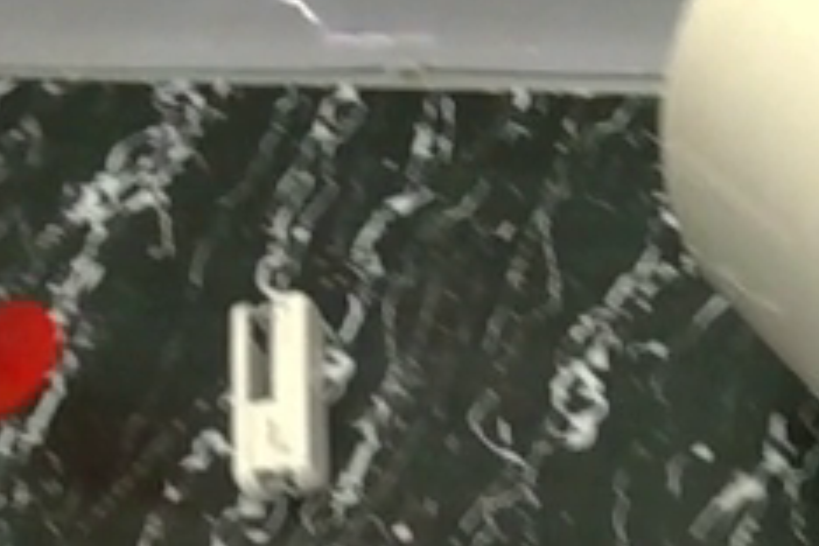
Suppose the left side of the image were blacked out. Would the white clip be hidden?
yes
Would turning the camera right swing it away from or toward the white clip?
away from
